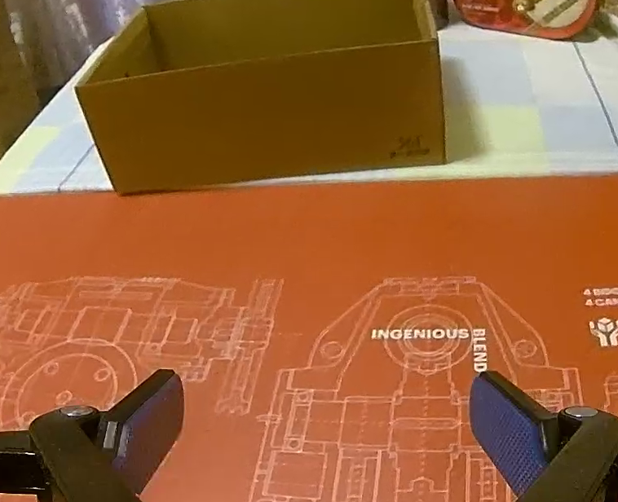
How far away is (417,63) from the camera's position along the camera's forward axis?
491 mm

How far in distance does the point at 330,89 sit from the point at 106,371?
29.6 cm

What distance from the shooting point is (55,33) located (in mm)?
1862

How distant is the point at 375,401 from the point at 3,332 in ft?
1.067

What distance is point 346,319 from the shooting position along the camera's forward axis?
1.440ft

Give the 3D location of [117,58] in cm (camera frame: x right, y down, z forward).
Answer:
(-20.6, -20.5, 60.8)

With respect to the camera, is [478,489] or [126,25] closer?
[478,489]

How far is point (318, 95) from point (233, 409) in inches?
10.89

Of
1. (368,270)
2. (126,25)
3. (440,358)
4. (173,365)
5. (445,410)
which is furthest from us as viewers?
(126,25)

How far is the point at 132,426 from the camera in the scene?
3.82 inches

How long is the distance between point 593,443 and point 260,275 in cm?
41.7

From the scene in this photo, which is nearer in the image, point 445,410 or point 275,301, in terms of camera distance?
point 445,410

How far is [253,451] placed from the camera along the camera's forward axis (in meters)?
0.367

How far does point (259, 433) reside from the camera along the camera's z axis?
0.376 metres

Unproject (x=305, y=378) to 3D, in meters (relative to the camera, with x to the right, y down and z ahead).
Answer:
(-0.003, 0.086, 0.404)

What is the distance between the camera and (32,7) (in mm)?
1791

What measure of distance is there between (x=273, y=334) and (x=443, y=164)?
0.241 meters

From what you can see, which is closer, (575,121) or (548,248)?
(548,248)

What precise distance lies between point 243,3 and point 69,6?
1.424 m

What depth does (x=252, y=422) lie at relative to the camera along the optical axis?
384mm

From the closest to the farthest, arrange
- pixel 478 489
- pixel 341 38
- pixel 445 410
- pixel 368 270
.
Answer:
pixel 478 489 < pixel 445 410 < pixel 368 270 < pixel 341 38

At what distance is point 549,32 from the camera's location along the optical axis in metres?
0.724

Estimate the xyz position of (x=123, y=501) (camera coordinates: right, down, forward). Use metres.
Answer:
(-0.023, 0.031, 0.069)
